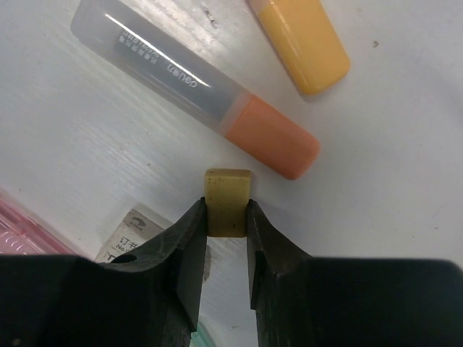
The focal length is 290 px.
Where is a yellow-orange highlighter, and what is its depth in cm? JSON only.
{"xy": [298, 27], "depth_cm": 11.1}
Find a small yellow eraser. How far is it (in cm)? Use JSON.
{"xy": [227, 187], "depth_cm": 13.5}
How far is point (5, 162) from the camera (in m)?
0.14
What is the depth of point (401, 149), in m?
0.15
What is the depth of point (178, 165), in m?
0.14
